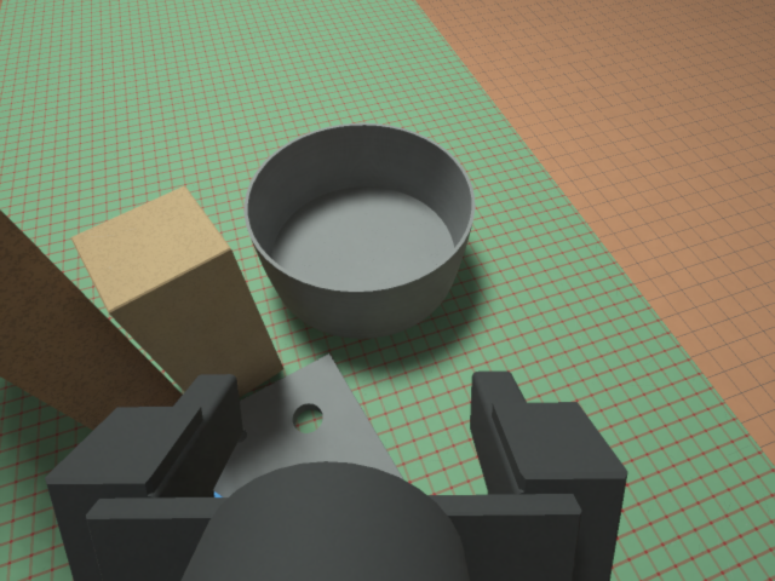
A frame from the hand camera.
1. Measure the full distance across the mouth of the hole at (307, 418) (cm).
around 2.2 centimeters
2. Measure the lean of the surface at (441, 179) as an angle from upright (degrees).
around 3 degrees
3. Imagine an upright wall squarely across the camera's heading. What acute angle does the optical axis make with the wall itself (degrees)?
around 33 degrees
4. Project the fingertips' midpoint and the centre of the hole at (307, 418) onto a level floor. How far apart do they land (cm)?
around 6.8 centimeters
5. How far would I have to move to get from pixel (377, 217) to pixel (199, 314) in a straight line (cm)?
around 22.5 centimeters
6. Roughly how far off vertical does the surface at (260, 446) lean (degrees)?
around 90 degrees
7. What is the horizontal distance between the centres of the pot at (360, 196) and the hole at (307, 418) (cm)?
around 15.9 centimeters
